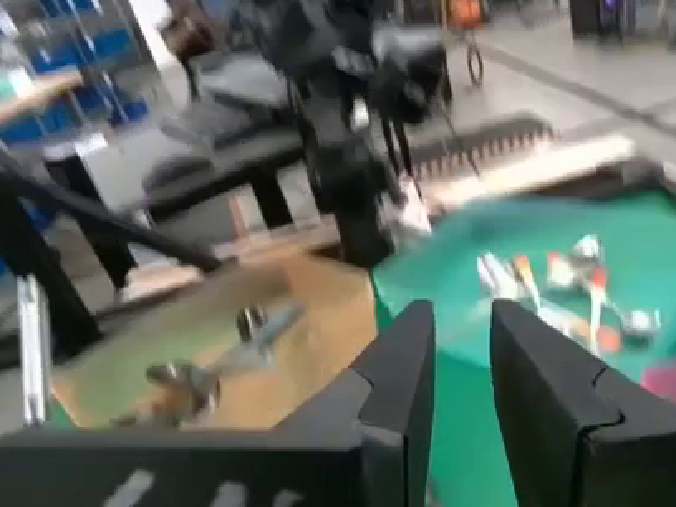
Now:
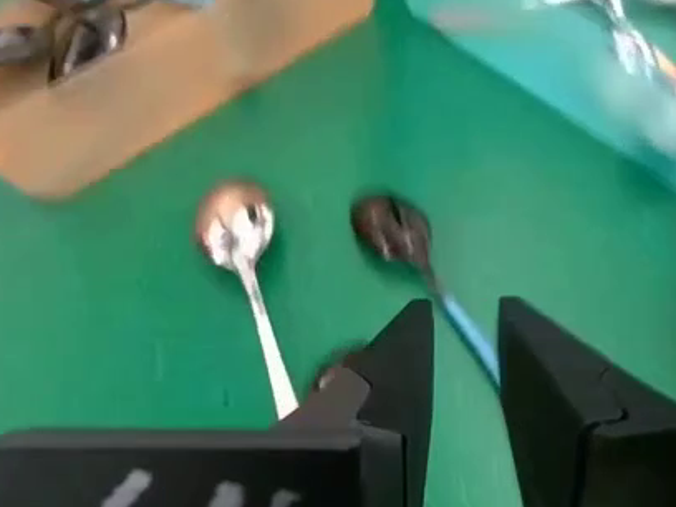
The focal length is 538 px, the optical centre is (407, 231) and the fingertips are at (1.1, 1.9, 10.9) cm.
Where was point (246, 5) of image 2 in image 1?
[295, 358]
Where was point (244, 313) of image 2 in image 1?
out of view
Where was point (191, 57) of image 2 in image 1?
[263, 397]
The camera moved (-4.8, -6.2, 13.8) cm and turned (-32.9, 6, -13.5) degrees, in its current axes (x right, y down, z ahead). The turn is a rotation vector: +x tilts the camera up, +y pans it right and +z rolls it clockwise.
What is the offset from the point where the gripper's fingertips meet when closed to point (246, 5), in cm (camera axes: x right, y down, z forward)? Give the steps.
Match in image 1: (295, 358)
Lens distortion: small, but the parallax is too slight for a reliable depth
Estimated depth ≈ 27.8 cm
Right of the camera = (x - centre x) * depth / focal length = (246 - 407) * 27.8 / 538 = -8.3 cm
Down from the camera = (y - centre y) * depth / focal length = (5 - 231) * 27.8 / 538 = -11.7 cm
From the fingertips = (right, down, depth) - fingertips = (-8.3, -11.7, 27.8) - (1.1, 1.9, 10.9) = (-9.4, -13.6, 16.9) cm
Between the fingers? no
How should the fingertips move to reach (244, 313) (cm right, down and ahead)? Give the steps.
Match in image 1: out of view, so can't triangulate
Estimated depth ≈ 25.4 cm
Right of the camera = (x - centre x) * depth / focal length = (244 - 407) * 25.4 / 538 = -7.7 cm
Down from the camera = (y - centre y) * depth / focal length = (313 - 231) * 25.4 / 538 = 3.9 cm
From the fingertips = (right, down, depth) - fingertips = (-7.7, 3.9, 25.4) - (1.1, 1.9, 10.9) = (-8.8, 2.0, 14.5) cm
Between the fingers? no
